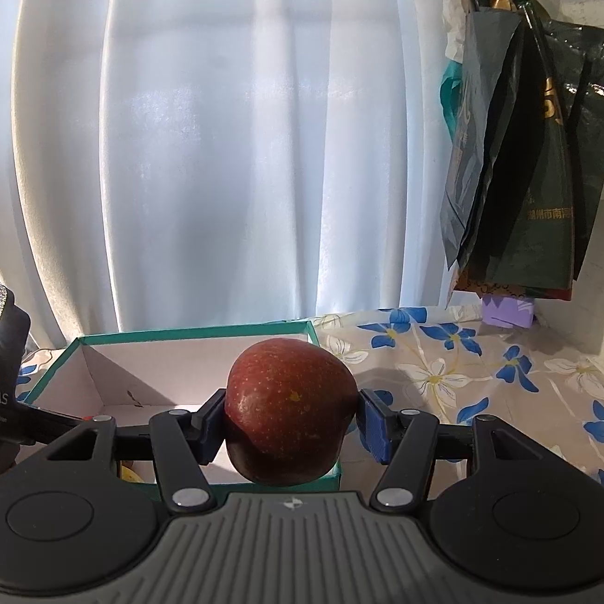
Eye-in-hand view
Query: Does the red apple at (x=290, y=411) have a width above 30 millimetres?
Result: Yes
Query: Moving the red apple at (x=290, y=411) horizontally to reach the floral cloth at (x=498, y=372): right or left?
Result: Right
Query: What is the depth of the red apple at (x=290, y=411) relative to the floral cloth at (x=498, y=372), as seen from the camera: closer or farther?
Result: Closer
